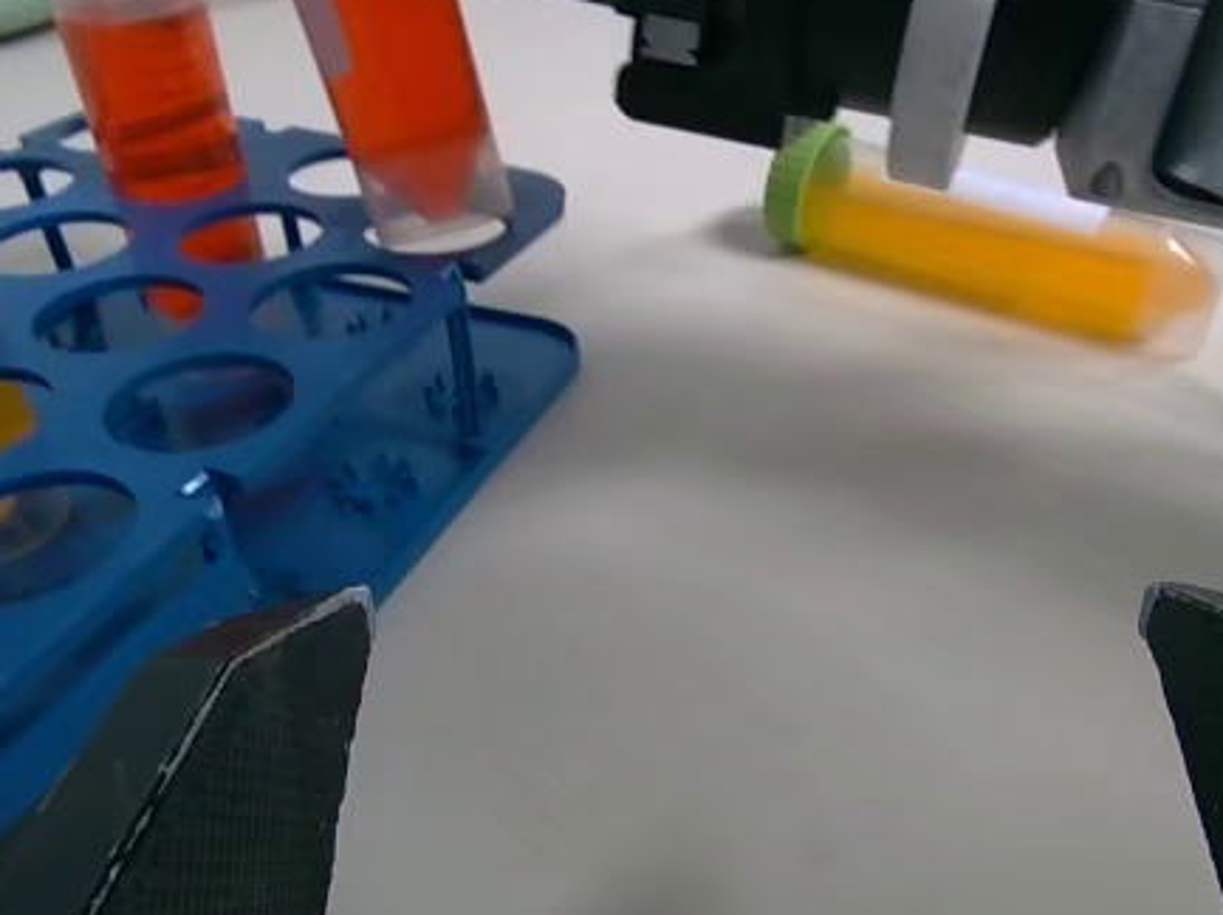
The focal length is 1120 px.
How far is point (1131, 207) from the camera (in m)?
0.156
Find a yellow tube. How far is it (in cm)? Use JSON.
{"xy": [995, 230], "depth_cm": 27.3}
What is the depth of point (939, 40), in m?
0.142
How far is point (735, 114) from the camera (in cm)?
16.9
